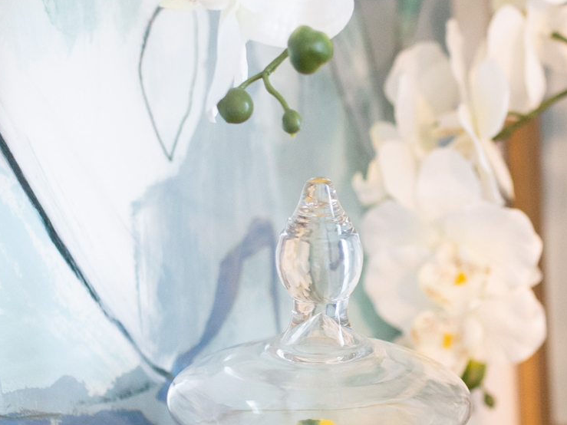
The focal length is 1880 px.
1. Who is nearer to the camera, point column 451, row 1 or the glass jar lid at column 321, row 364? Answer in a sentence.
The glass jar lid at column 321, row 364 is the nearer one.
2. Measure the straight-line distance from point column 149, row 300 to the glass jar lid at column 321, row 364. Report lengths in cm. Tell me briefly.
About 10.2 centimeters, straight-line.
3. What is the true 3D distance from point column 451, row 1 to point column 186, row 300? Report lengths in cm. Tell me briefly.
Around 25.3 centimeters, point to point.
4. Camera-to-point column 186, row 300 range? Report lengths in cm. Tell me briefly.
Estimated at 90.4 centimeters.
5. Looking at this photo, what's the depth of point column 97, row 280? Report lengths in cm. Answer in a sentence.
I'd say 86.0 centimeters.
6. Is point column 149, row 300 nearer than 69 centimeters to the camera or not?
No
